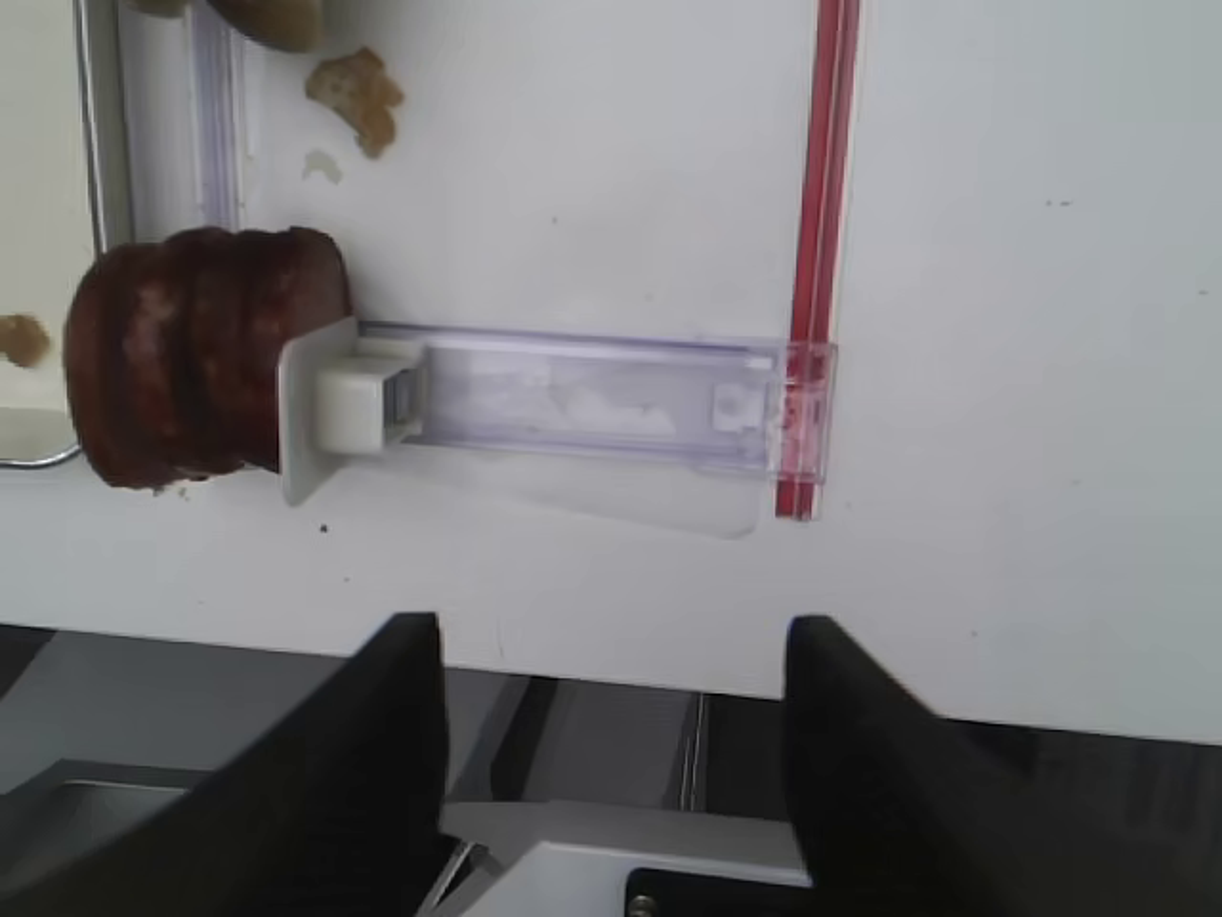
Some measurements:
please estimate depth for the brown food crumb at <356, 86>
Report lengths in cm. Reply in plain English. The z-distance from the camera to the brown food crumb at <356, 86> is 24.7 centimetres.
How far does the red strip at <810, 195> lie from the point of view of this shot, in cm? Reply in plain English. From the lens, the red strip at <810, 195> is about 24.1 centimetres away.
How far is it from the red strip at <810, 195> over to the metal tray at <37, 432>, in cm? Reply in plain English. Taking depth into account, the red strip at <810, 195> and the metal tray at <37, 432> are 22.3 centimetres apart.
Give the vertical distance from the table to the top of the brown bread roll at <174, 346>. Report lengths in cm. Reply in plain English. Measured up from the table, the highest point of the brown bread roll at <174, 346> is at 6.1 centimetres.
